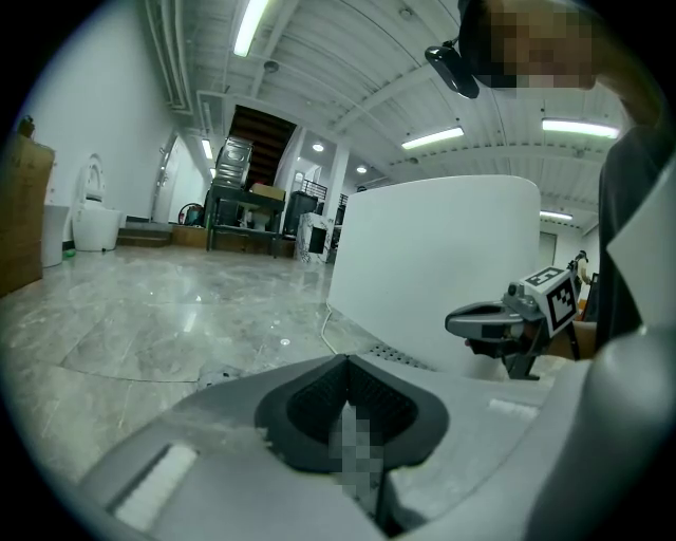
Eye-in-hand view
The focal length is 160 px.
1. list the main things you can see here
A toilet, a large white curved object, a gripper with a black-and-white marker, a dark table or bench, a cardboard box, ceiling lights and part of a person.
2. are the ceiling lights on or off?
The ceiling lights are on.
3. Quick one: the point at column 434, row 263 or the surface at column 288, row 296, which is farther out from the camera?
the surface at column 288, row 296
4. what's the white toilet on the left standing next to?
It's standing next to the white wall.
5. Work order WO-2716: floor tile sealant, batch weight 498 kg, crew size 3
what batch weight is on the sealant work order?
498 kg
